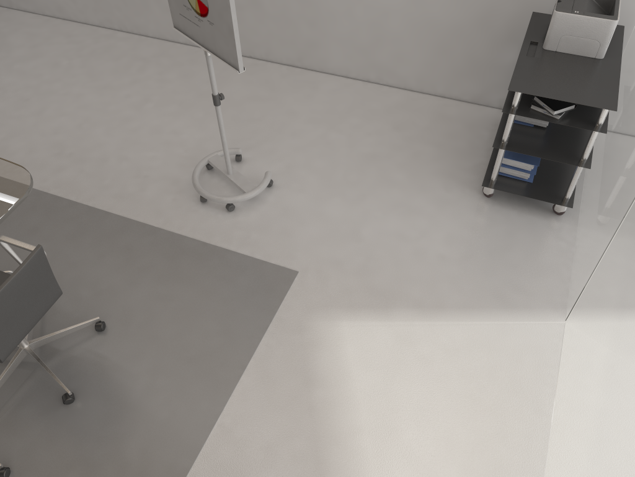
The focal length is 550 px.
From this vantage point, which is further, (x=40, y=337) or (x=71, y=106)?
(x=71, y=106)

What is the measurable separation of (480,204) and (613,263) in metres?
1.35

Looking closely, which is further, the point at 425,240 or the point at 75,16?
the point at 75,16

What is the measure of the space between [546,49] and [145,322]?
112 inches

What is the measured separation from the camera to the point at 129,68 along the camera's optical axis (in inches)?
193

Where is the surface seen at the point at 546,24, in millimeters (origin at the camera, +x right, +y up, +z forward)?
(1472, 1372, 3533)

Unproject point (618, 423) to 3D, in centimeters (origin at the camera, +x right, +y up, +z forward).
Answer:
(95, -59, 174)

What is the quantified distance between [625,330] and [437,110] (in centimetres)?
278

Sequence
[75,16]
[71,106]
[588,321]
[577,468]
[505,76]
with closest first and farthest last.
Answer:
[577,468]
[588,321]
[505,76]
[71,106]
[75,16]

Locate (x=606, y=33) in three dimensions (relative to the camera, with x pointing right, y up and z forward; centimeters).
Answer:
(165, 116, 313)

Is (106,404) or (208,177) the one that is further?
(208,177)

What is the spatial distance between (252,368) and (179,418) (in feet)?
1.41

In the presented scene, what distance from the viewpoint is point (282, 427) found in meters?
2.67

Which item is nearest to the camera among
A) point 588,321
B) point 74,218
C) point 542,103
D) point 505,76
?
point 588,321

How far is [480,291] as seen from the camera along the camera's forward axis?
3.19 meters

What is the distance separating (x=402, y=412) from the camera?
2.71 metres

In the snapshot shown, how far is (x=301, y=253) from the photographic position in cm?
341

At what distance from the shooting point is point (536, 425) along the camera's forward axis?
266 cm

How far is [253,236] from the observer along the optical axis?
11.5ft

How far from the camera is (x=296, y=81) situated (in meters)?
4.70

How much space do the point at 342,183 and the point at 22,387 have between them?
7.48 feet

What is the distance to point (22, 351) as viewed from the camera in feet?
9.33

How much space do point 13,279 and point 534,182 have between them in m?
3.04
